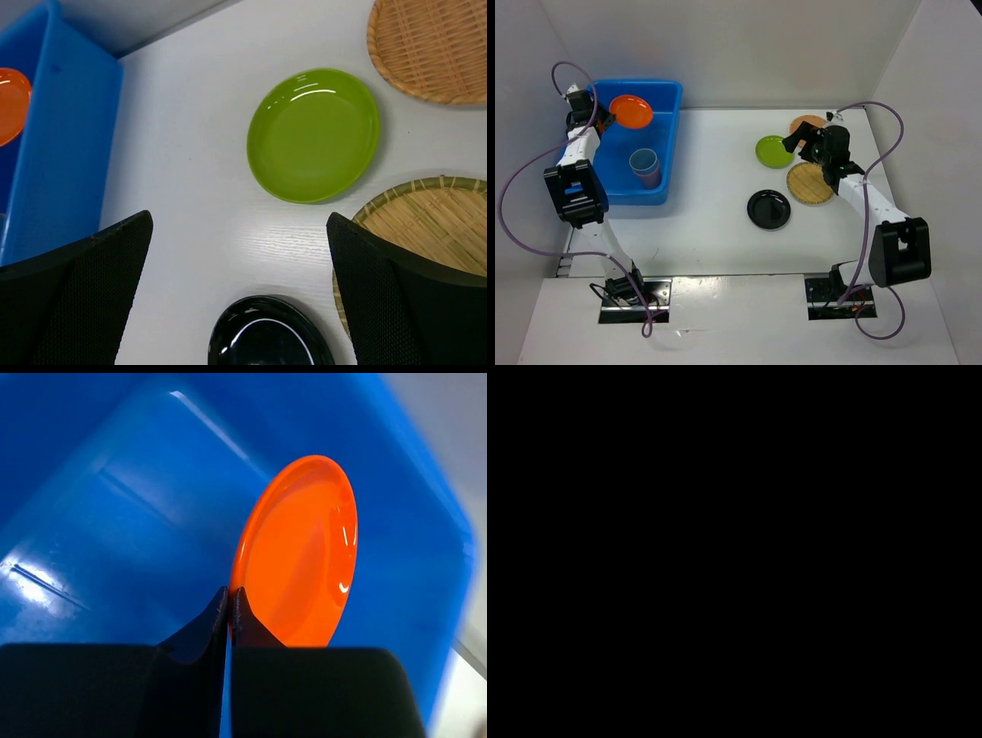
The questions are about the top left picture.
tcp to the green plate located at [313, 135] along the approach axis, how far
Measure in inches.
Approximately 6.7 inches.
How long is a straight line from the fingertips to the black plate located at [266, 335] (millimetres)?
Approximately 219 millimetres.
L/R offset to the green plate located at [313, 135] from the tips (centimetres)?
7.5 centimetres right.
